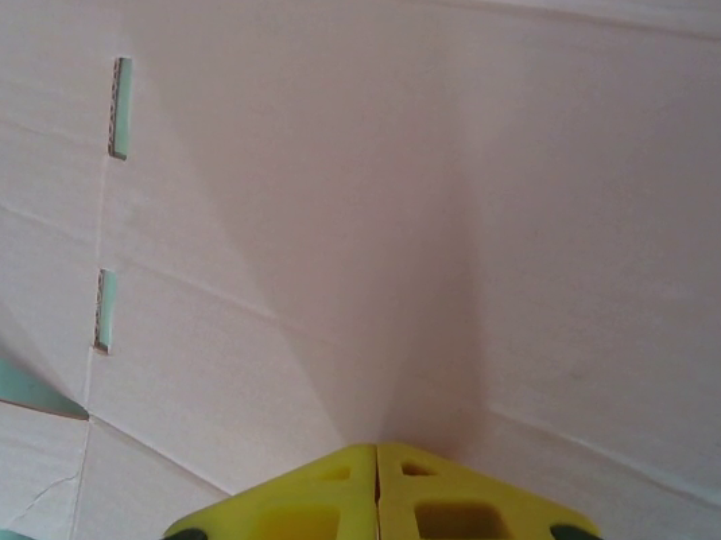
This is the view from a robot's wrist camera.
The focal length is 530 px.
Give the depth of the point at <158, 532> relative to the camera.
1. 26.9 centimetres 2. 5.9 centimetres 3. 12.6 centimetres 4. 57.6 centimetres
3
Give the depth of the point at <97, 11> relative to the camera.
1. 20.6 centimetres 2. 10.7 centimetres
2
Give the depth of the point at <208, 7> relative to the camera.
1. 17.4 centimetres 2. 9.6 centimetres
2
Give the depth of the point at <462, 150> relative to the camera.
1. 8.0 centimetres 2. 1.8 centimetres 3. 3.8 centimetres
1
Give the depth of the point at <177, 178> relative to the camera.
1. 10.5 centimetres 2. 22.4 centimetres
1
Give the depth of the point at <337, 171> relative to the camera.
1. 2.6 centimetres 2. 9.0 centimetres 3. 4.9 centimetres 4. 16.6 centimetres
2
